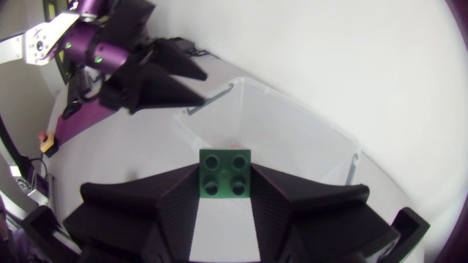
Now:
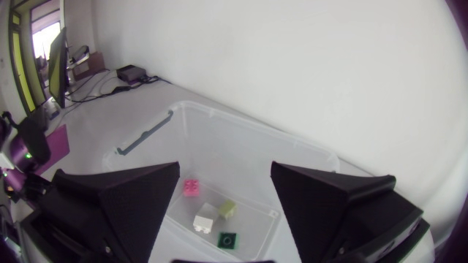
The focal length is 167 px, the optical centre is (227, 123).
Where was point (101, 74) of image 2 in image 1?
hidden
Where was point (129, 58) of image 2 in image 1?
[177, 31]
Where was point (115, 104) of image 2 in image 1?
hidden
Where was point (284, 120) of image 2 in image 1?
[321, 108]
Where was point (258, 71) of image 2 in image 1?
[304, 59]
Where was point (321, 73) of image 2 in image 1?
[359, 72]
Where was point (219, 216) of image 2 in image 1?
hidden
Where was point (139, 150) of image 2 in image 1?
[202, 113]
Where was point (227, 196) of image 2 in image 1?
[264, 164]
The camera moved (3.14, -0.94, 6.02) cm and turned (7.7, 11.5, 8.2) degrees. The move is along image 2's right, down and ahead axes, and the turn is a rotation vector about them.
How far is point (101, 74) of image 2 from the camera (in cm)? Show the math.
Same point in image 1: hidden, so can't triangulate
Depth by eye: about 96.3 cm
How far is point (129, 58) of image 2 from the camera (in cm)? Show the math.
Same point in image 1: (177, 31)
Lens distortion: too large to triangulate
Depth by eye: about 100.9 cm
